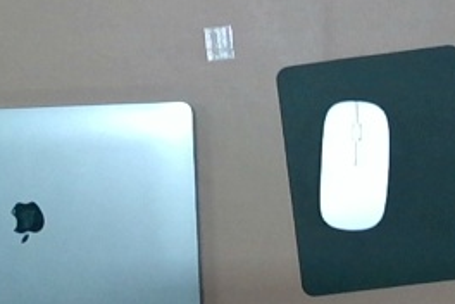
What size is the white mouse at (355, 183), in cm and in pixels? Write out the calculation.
Real size ≈ 11.5 cm
Edge pixels: (355, 101), (355, 230)
Size in the image = 230 - 101 = 129 px
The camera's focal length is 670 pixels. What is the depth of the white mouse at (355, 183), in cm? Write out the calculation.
Distance from the camera = focal length * real size / size in the image = 670 * 11.5 / 129 = 59.7 cm
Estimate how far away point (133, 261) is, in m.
0.60
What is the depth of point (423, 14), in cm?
58.5
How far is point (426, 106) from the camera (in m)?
0.59
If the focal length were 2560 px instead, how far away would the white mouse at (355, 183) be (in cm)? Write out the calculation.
Distance from the camera = focal length * real size / size in the image = 2560 * 11.5 / 129 = 228.2 cm
